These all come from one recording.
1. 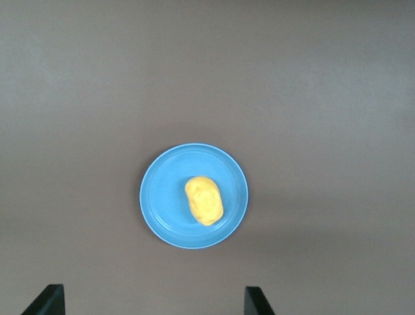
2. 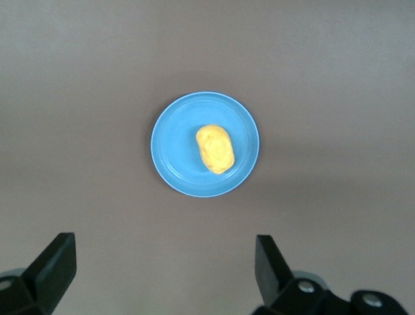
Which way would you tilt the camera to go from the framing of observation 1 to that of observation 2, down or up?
down
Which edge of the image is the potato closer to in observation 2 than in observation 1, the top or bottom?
top
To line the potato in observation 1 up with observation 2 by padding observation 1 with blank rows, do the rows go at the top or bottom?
bottom
